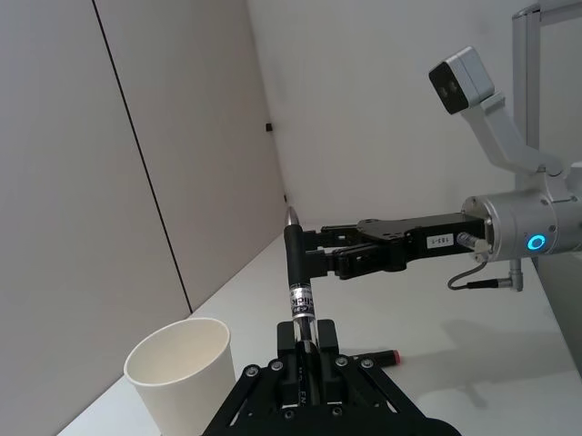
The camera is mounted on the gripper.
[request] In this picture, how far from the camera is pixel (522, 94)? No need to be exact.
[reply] 61cm
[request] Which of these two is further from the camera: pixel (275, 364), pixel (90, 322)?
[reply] pixel (90, 322)
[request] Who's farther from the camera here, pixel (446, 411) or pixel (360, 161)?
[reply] pixel (360, 161)
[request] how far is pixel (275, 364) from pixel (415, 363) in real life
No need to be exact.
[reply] 30cm
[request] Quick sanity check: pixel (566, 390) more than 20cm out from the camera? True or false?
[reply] true
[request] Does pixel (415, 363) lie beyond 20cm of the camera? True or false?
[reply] true
